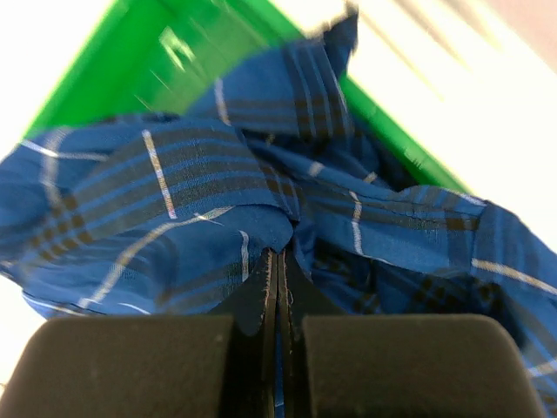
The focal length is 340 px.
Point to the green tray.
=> x=122, y=70
